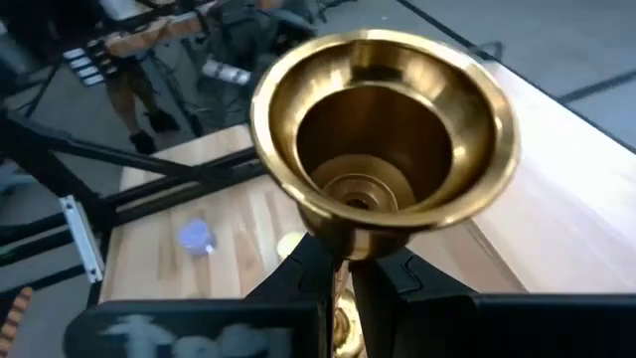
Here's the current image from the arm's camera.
[request] how far between the surface at x=633, y=172 and the surface at x=280, y=111
I need it in centimeters.
[reply] 42.7 centimeters
[request] i need the depth for the surface at x=633, y=172
I need it in centimeters.
[reply] 33.4 centimeters
[request] How far is the surface at x=280, y=111 from where the picture was taken? I need it in centimeters.
[reply] 7.3 centimeters
[request] Is the surface at x=571, y=34 more than 98 centimeters from where the picture was taken? Yes or no?
[reply] yes
[request] What depth does the camera see the surface at x=390, y=305 at? I need it in centimeters.
[reply] 6.5 centimeters
[request] How much distance separates the camera from the surface at x=59, y=244? I need it in centimeters.
[reply] 60.7 centimeters
[request] Could you check which is nearer to the camera, the surface at x=329, y=280 or the surface at x=149, y=145?
[reply] the surface at x=329, y=280
[request] How far apart, point to point, are the surface at x=149, y=145 and the surface at x=571, y=34? I need it in centimeters.
[reply] 298.0 centimeters
